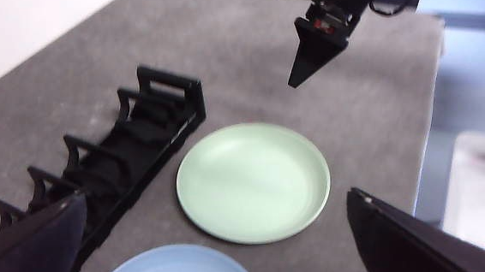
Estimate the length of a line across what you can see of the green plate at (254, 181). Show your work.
Actual span ≈ 20.3 cm
Opposite edges: (176, 183), (329, 183)
Apparent span = 329 − 176 = 153 px
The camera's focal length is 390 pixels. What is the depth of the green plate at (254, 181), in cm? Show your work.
Distance from the camera = focal length × actual span ÷ apparent span = 390 × 20.3 ÷ 153 = 51.7 cm
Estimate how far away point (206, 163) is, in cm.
56.4
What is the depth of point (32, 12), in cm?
83.3
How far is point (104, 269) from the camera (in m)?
0.46
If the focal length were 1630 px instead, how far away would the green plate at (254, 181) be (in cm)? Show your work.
Distance from the camera = focal length × actual span ÷ apparent span = 1630 × 20.3 ÷ 153 = 216.3 cm
